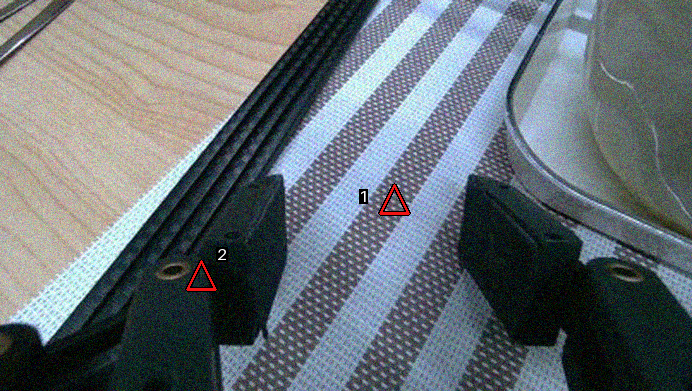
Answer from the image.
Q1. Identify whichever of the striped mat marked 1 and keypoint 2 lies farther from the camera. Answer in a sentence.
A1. Of the striped mat marked 1 and keypoint 2, the one with the larger depth is the striped mat marked 1.

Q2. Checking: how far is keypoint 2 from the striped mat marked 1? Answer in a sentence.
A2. distance from keypoint 2 to the striped mat marked 1 is roughly 6.8 cm

